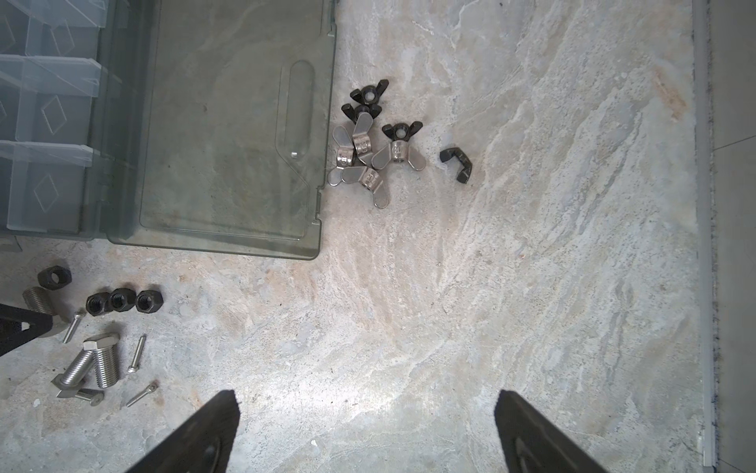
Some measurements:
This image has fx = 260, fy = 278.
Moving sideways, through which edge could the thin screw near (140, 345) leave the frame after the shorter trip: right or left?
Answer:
Left.
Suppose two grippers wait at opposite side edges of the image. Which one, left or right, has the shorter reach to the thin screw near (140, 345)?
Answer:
Left.
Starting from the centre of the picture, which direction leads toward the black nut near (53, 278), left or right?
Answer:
Left.
